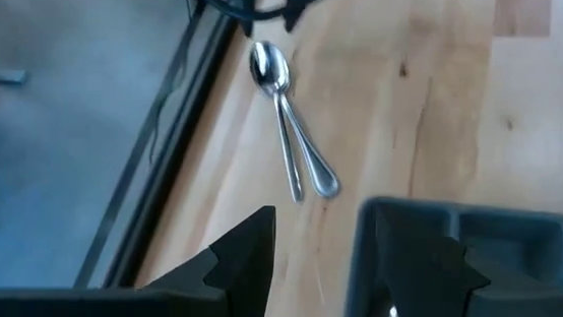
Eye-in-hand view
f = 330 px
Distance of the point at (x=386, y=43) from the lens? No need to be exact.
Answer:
13 inches.
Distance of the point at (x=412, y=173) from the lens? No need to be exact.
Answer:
10 inches.
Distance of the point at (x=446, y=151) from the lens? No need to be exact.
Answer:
10 inches.
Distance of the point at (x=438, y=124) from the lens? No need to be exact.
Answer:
11 inches.
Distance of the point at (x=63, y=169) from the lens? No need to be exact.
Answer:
66 inches.
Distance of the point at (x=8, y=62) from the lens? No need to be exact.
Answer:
87 inches.
